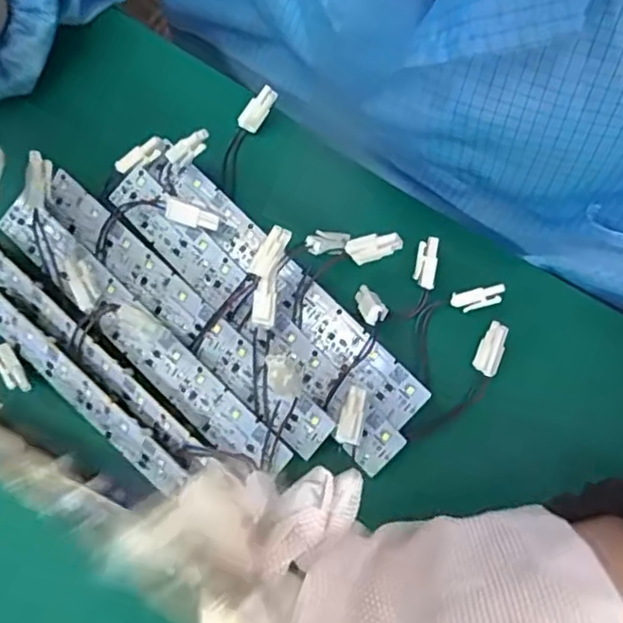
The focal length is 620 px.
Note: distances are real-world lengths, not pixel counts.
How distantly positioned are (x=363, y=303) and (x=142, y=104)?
21.7cm

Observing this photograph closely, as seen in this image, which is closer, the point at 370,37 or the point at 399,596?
the point at 399,596

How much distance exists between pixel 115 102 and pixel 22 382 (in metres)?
0.196

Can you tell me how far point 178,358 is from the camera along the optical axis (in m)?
0.301

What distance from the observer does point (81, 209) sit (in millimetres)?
325

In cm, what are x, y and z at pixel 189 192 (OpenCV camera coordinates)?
(-6.3, -6.2, 32.7)

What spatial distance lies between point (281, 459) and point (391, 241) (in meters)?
0.111

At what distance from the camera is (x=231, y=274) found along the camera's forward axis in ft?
1.006

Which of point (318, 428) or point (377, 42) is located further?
point (318, 428)

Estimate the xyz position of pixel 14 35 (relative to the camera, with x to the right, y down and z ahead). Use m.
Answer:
(-0.156, -0.146, 0.336)

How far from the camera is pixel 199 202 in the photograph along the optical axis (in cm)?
32.5

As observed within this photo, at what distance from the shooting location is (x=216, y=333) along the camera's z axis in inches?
11.85

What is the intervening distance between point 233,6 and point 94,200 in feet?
0.443

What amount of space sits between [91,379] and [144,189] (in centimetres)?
9.8

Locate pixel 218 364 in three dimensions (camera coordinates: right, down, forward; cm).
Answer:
(-4.4, 2.5, 30.2)

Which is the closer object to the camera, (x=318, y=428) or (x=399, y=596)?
(x=399, y=596)

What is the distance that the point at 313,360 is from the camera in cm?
29.6

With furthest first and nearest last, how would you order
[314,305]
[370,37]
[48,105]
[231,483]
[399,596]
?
[48,105]
[314,305]
[231,483]
[370,37]
[399,596]

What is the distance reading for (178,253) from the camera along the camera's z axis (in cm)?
31.6

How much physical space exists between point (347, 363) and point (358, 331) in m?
0.016

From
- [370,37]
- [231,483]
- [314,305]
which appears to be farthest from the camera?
[314,305]

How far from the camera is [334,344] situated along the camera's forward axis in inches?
11.84

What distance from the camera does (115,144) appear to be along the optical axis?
412mm
